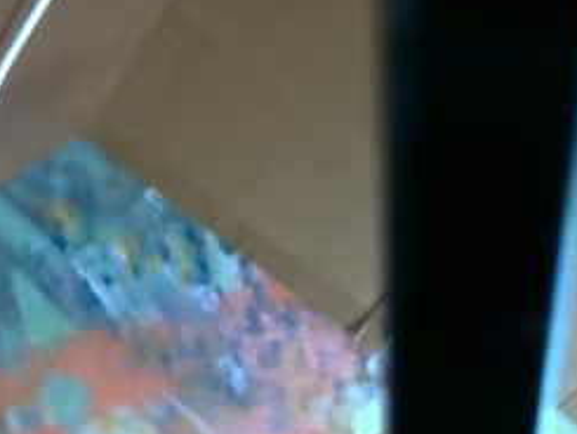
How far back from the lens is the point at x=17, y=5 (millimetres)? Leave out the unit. 601
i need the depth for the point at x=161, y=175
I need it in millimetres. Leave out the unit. 1065
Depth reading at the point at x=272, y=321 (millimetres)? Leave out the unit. 1130
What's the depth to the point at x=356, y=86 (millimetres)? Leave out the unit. 957
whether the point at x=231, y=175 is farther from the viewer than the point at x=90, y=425 no
